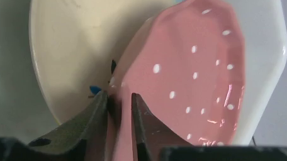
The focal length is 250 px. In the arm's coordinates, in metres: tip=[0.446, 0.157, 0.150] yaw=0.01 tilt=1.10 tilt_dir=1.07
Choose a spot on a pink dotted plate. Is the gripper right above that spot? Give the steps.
Pink dotted plate: at (188, 73)
Spot straight below the gripper: (84, 93)
Gap right in the image ≈ 0.080 m
Gap up in the image ≈ 0.015 m
Image right, in the arm's axes = (cos(yaw), sin(yaw)) = (cos(0.01), sin(0.01)) = (1.000, 0.010)
Image up, in the arm's axes = (-sin(yaw), cos(yaw)) = (-0.010, 1.000)
Move = gap right · image right + gap up · image up = 0.080 · (1.000, 0.010) + 0.015 · (-0.010, 1.000) = (0.080, 0.016) m
Target = tip + move = (0.446, 0.157) + (0.080, 0.016) = (0.526, 0.173) m
Length of the move = √(0.080² + 0.016²) = 0.082 m
Lined up (within 0.02 m)? 0.082 ≥ 0.02, so no
